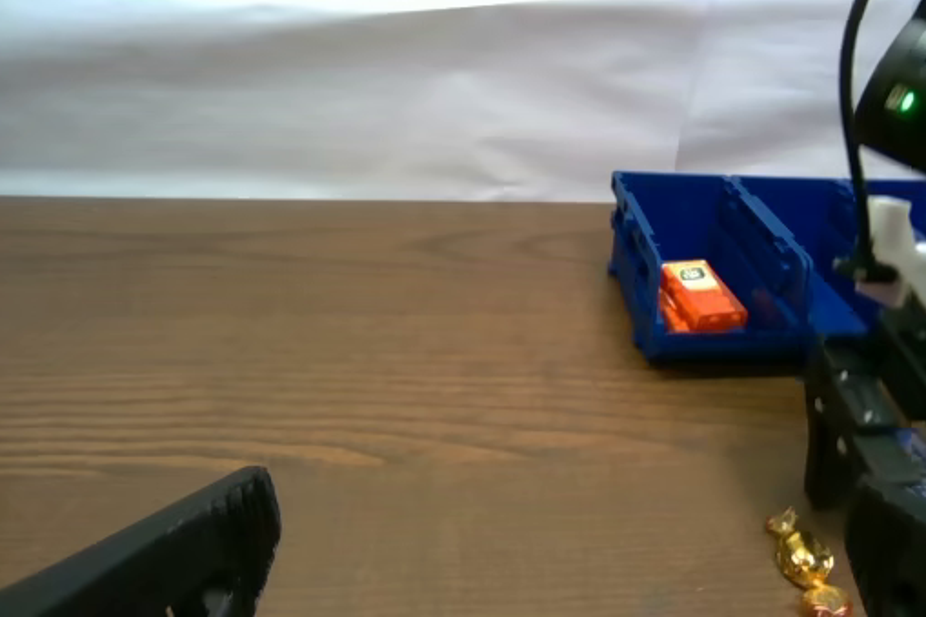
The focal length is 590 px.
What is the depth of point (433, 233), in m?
0.553
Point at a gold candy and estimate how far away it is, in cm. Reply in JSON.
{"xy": [803, 554], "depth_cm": 27.4}
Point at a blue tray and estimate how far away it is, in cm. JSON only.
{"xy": [770, 226], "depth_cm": 40.5}
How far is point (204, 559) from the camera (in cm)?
8.2
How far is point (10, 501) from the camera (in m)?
0.285
